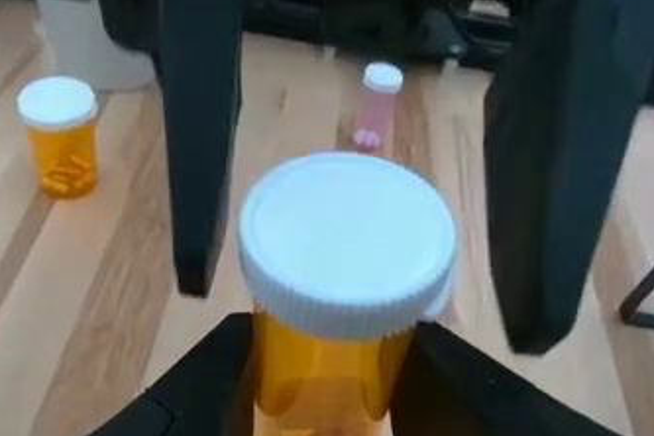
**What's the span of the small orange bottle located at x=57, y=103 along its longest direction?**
76 mm

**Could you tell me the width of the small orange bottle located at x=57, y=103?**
39 mm

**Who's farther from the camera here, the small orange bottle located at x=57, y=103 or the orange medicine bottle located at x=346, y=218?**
the small orange bottle

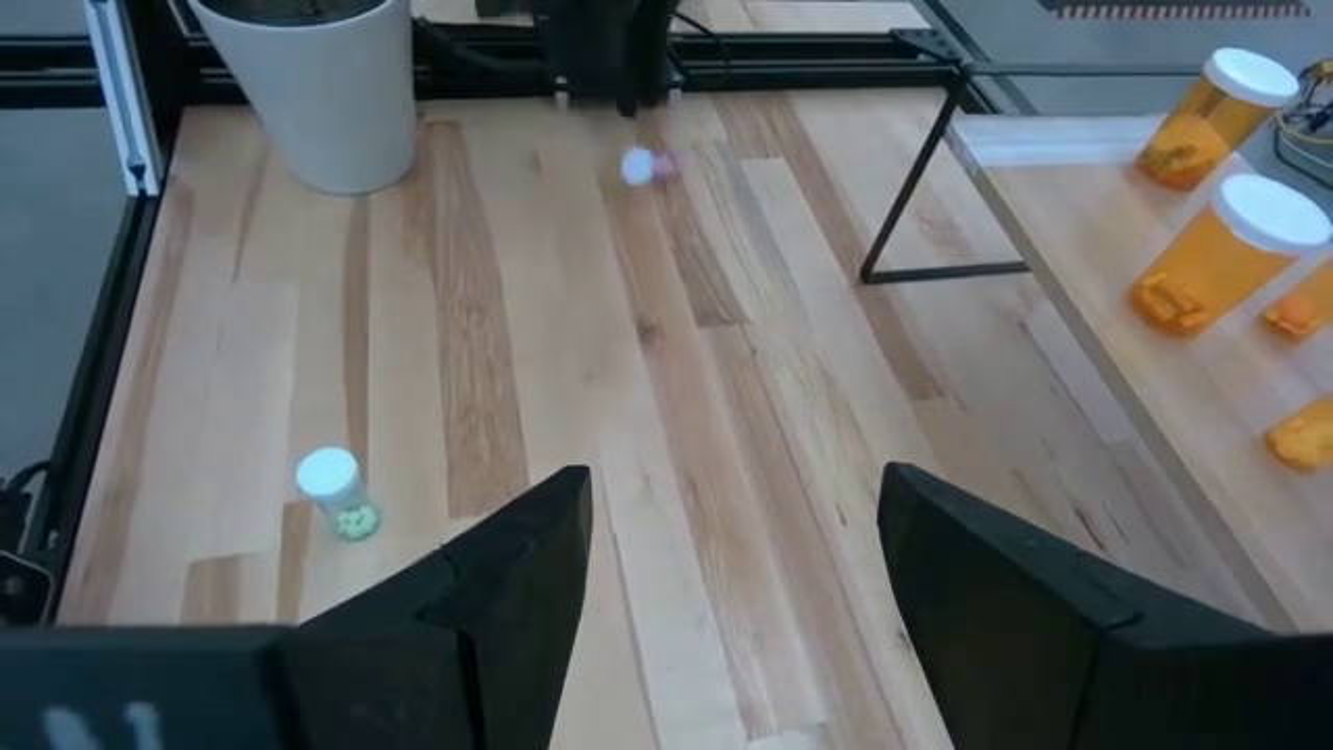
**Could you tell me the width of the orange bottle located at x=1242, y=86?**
41 mm

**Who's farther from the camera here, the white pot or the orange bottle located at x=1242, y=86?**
the white pot

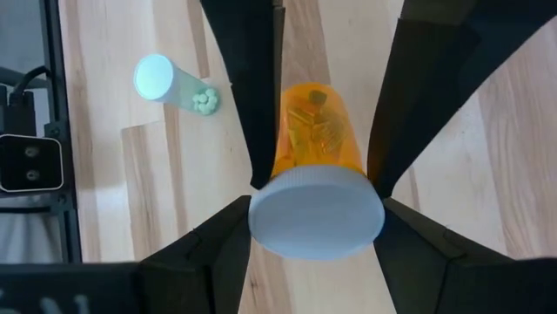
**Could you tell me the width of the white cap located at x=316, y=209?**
43 mm

